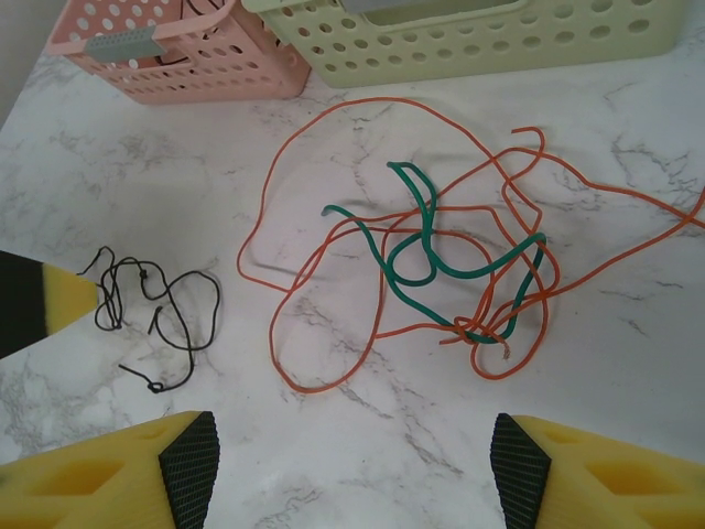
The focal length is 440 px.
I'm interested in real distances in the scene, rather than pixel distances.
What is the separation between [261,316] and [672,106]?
0.23 m

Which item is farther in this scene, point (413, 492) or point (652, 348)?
point (413, 492)

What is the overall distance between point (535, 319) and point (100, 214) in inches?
14.41

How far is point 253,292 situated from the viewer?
0.893ft

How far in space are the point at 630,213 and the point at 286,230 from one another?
0.18 metres

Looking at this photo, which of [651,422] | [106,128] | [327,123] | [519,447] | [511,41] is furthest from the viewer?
[106,128]

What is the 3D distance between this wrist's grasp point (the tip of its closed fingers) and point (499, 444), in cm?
3.2

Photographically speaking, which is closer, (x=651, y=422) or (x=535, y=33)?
(x=651, y=422)

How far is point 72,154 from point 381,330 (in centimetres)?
40.3

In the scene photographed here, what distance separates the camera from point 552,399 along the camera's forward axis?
179 mm

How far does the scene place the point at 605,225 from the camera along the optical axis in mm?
191

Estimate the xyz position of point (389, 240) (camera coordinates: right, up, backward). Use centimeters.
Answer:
(2.0, 1.5, -24.0)

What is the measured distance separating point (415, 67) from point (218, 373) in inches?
8.48

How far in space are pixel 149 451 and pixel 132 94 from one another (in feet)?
1.30

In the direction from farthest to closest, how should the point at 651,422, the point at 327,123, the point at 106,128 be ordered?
the point at 106,128 > the point at 327,123 > the point at 651,422

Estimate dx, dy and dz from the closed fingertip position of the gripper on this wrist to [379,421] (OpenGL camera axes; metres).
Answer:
(0.013, -0.039, -0.116)

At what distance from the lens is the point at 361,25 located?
0.737ft

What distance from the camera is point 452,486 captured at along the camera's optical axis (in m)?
0.19

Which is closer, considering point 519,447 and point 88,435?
point 519,447

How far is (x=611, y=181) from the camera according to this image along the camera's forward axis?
19.6 centimetres

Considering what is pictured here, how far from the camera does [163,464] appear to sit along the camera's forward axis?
7.3 centimetres

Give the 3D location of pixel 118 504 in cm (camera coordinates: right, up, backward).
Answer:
(-3.3, -3.3, -6.0)

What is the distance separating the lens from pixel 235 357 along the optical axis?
26.2cm

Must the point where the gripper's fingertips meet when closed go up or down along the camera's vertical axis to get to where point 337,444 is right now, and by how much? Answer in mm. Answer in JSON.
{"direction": "down", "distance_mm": 52}

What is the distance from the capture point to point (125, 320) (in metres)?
0.32

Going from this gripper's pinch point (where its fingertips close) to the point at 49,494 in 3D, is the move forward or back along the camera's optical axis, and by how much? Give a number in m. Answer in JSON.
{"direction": "back", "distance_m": 0.030}

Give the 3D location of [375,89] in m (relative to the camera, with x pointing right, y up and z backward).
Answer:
(0.014, 0.115, -0.279)
